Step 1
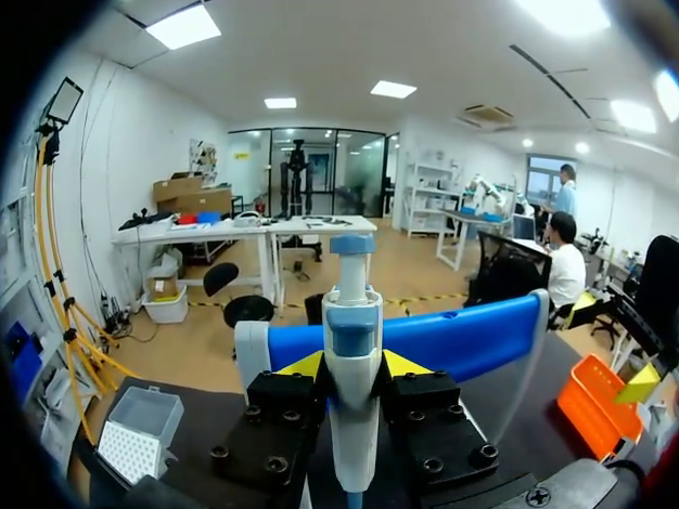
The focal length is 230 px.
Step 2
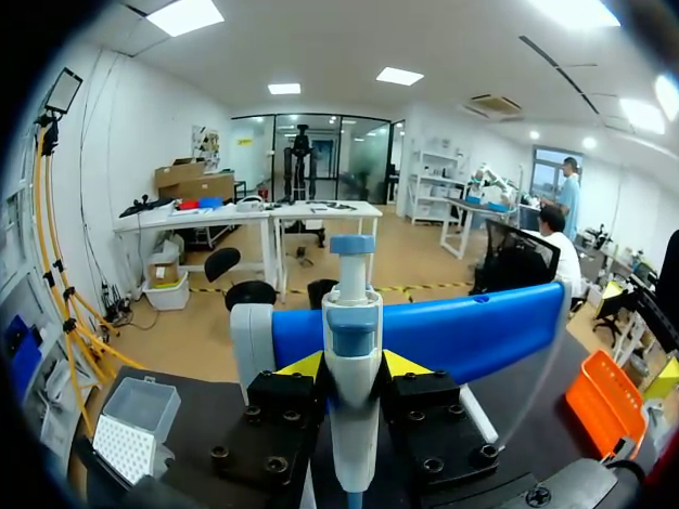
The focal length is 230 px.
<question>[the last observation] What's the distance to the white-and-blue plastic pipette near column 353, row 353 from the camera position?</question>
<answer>0.3 feet.</answer>
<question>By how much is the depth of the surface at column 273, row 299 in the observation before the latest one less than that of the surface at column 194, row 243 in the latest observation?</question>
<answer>2.3 feet.</answer>
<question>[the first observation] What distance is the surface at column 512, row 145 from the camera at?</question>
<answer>12.8 feet.</answer>
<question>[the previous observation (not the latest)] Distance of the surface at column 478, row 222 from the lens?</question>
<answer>8.3 feet.</answer>
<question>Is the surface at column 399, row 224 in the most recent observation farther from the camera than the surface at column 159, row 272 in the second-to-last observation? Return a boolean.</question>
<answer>True</answer>
